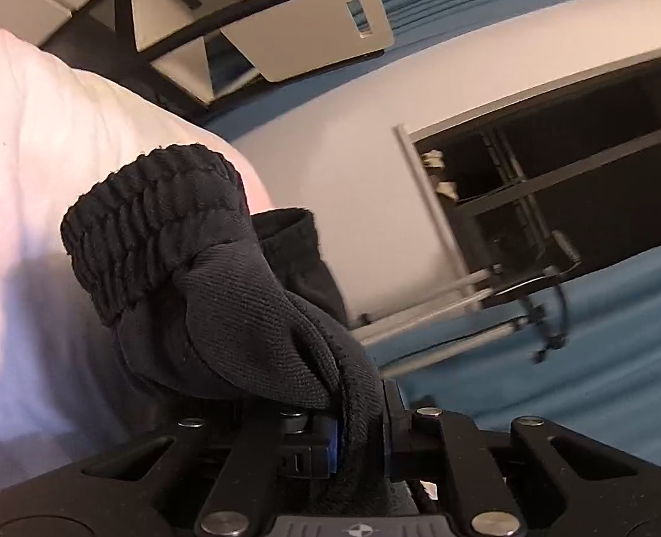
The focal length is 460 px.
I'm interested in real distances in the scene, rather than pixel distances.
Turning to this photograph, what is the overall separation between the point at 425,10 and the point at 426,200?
746 mm

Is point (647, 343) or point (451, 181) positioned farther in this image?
point (451, 181)

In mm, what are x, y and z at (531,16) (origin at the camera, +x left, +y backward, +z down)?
(-779, -1503, -1013)

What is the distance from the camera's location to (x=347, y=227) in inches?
65.80

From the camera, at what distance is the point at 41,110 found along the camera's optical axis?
0.838 ft

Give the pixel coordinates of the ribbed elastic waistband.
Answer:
[151,232]

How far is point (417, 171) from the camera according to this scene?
1.622 metres

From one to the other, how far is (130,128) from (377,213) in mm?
1343

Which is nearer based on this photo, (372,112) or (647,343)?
(647,343)

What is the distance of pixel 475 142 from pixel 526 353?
830mm

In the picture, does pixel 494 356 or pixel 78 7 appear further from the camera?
pixel 494 356

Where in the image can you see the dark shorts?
(219, 323)

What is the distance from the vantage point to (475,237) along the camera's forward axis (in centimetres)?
163.3

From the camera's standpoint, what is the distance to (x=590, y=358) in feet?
4.484

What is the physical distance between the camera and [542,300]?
130.2cm

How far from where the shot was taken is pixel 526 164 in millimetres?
1629

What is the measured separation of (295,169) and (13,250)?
1577 millimetres

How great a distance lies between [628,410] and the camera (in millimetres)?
1311

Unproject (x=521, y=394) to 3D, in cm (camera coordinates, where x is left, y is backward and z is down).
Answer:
(-65.0, -143.4, 43.1)
